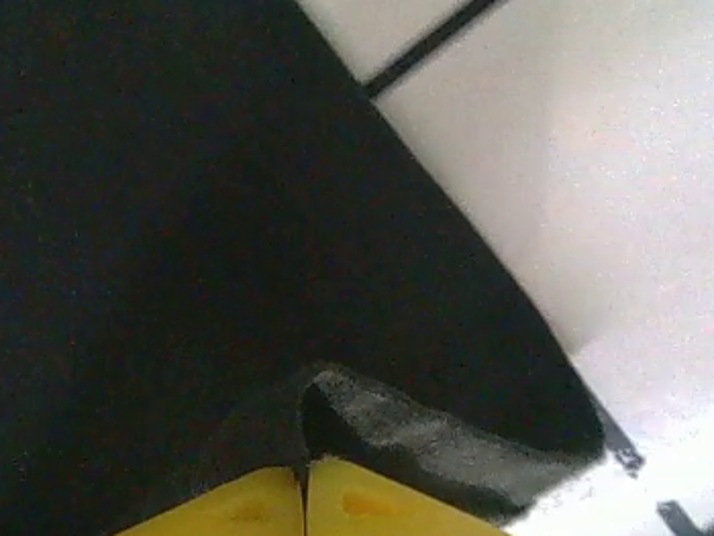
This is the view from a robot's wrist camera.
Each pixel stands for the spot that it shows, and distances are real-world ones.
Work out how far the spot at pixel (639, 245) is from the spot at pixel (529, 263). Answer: about 1.8cm
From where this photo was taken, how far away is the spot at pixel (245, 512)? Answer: about 8.0cm
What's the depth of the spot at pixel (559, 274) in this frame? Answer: about 14.4cm
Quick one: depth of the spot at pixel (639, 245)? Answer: about 14.0cm
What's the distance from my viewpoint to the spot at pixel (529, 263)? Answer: about 14.4cm
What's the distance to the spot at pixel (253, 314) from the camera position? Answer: about 14.6cm
